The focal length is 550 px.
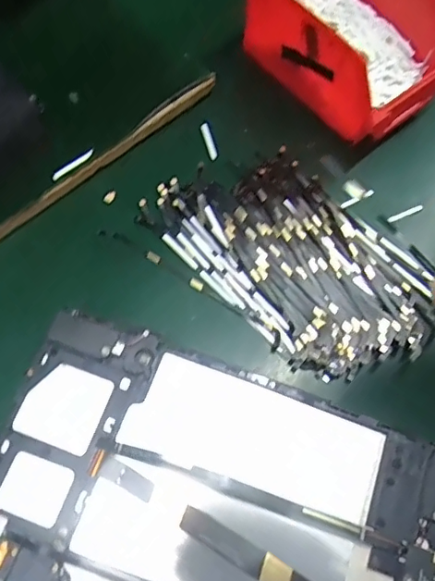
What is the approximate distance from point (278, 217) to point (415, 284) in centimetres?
10.1

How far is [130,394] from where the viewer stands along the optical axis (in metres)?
0.293

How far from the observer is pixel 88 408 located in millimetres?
291

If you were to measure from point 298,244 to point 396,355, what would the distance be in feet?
0.314

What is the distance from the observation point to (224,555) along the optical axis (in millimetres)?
262

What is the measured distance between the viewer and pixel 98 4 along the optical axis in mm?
465

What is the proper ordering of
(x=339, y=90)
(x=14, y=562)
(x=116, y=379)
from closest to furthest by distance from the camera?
(x=14, y=562) → (x=116, y=379) → (x=339, y=90)

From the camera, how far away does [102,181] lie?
38.2 cm

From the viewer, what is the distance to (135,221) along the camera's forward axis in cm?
37.1

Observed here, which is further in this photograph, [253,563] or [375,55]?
[375,55]

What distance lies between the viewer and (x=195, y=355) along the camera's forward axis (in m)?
0.309

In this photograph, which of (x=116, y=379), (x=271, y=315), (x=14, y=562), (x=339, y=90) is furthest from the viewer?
(x=339, y=90)

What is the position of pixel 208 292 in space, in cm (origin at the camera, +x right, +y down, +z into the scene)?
(-0.6, 0.2, 35.5)

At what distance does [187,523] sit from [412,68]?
1.169ft

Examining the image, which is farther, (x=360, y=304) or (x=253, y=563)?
(x=360, y=304)

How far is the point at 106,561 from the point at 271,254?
210 millimetres

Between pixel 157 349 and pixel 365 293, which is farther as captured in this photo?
pixel 365 293

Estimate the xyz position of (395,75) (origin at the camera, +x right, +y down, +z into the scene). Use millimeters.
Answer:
(126, -151, 413)

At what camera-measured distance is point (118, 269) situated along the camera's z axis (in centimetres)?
35.6

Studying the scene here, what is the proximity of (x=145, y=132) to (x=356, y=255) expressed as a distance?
16.7 centimetres

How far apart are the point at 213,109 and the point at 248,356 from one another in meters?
0.190

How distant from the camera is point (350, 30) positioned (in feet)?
1.369

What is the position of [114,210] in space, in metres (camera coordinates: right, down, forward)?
(-0.070, -0.053, 0.375)
